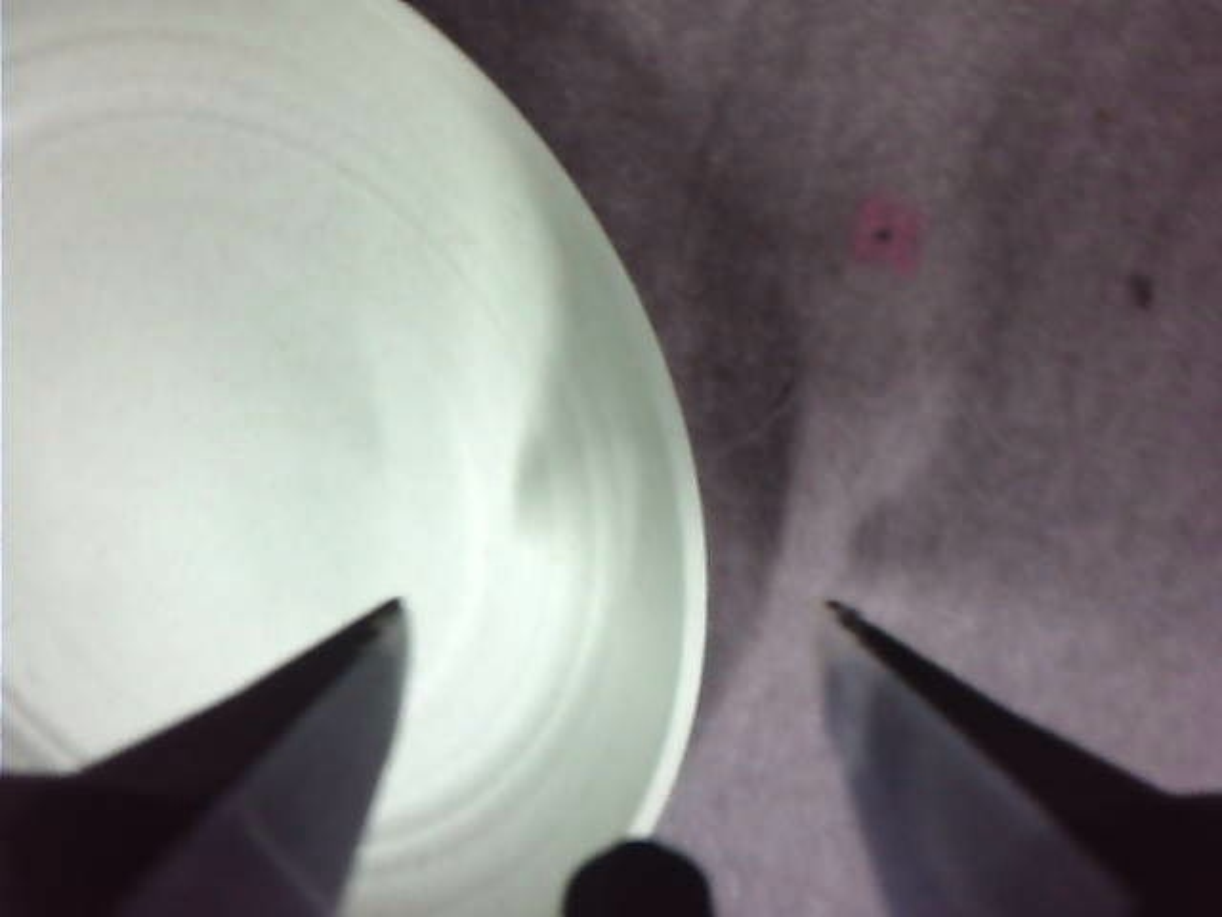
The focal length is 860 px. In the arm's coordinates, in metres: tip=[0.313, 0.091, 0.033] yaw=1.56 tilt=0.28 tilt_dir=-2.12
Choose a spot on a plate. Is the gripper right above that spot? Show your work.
Plate: pixel (333, 362)
Going straight down, the gripper lands at: (660, 561)
Offset right in the image ≈ -0.064 m
Offset up in the image ≈ 0.034 m
Image right, in the arm's axes = (cos(yaw), sin(yaw)) = (cos(1.56), sin(1.56)) = (0.011, 1.000)
Image up, in the arm's axes = (-sin(yaw), cos(yaw)) = (-1.000, 0.011)
Move = offset right × image right + offset up × image up = -0.064 × (0.011, 1.000) + 0.034 × (-1.000, 0.011) = (-0.035, -0.064) m
Goal = tip + move = (0.313, 0.091) + (-0.035, -0.064) = (0.278, 0.027) m
Distance to move = √((-0.035)² + (-0.064)²) = 0.073 m
Lined up (within 0.02 m)? 0.073 ≥ 0.02, so no
